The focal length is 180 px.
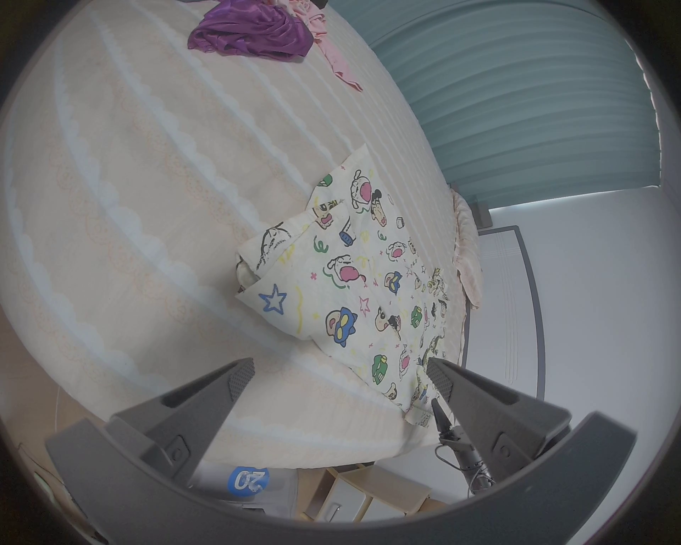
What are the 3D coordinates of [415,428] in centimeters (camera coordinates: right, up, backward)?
(20.0, -40.7, -37.0)

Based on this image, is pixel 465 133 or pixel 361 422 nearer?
pixel 361 422

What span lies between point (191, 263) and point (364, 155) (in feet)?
0.862

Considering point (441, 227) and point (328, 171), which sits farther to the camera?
point (441, 227)

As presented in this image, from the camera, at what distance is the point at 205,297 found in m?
0.118

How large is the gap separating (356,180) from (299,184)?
0.314 ft

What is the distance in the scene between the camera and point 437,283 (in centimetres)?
48.8

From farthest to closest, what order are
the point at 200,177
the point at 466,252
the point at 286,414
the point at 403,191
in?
1. the point at 466,252
2. the point at 403,191
3. the point at 286,414
4. the point at 200,177

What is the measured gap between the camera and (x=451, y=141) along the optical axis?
1066 mm

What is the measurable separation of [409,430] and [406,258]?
41.0 cm

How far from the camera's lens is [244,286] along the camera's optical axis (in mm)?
136

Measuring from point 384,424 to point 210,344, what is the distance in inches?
12.65

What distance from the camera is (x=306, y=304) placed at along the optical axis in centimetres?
16.2

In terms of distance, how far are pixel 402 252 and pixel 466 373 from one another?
0.302 metres

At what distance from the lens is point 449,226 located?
84.1cm

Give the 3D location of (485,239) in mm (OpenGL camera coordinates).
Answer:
(1139, 259, -1191)

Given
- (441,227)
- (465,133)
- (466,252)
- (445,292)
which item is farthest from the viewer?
(465,133)

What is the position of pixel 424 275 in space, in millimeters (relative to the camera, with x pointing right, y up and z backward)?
(212, -8, -433)

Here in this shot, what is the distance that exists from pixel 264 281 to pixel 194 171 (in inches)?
4.35

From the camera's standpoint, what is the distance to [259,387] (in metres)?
0.137

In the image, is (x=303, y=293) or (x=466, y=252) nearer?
(x=303, y=293)

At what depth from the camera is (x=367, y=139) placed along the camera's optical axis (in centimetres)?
32.7

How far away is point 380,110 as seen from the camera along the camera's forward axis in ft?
1.376
